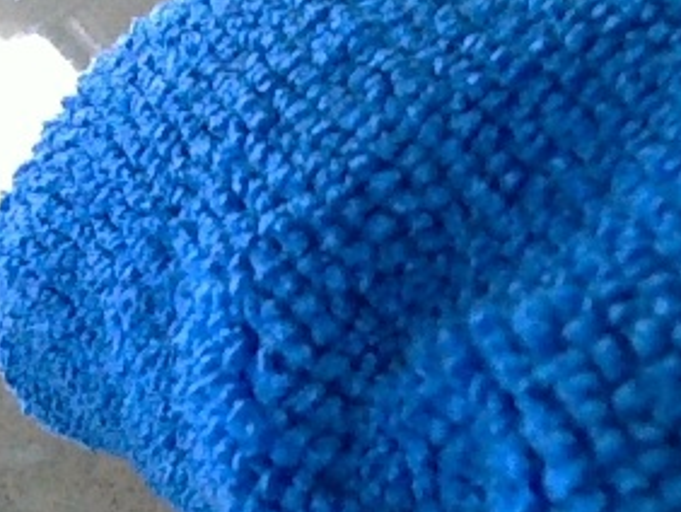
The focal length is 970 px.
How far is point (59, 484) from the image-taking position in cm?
51.3

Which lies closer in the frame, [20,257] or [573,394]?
[573,394]

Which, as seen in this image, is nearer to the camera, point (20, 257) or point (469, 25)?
point (469, 25)

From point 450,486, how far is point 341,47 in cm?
3.4

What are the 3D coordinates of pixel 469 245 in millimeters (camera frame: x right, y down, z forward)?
(9, -1, 66)

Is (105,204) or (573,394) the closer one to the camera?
(573,394)

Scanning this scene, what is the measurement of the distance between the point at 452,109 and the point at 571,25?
0.035 feet

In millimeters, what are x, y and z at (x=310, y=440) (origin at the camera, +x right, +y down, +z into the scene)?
(-2, 13, 66)

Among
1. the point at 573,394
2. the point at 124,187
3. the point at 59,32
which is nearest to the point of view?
the point at 573,394

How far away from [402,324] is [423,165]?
11mm

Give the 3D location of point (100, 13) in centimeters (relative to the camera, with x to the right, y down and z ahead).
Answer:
(-20.9, -21.4, 86.6)

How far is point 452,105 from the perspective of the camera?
0.068 metres

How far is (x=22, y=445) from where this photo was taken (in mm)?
546

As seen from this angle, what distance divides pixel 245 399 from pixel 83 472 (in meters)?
0.470

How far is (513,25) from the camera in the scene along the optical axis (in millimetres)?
69

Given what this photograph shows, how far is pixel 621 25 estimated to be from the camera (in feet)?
0.217

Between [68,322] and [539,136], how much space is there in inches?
1.84

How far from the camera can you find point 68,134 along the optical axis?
91 mm

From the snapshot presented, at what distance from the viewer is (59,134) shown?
0.092 m

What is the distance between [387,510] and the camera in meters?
0.064

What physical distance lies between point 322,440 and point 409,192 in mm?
18

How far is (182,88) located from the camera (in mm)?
84

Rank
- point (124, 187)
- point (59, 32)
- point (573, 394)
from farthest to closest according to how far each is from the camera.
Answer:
point (59, 32) > point (124, 187) > point (573, 394)
